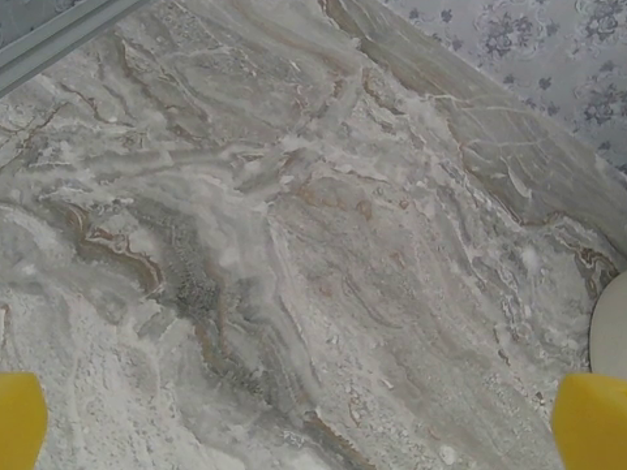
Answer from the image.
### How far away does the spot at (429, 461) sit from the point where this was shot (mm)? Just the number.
308

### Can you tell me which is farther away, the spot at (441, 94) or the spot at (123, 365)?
spot at (441, 94)

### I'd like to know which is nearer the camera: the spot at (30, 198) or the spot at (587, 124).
spot at (30, 198)

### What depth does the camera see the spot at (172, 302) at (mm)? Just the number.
297

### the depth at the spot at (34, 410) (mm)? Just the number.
90

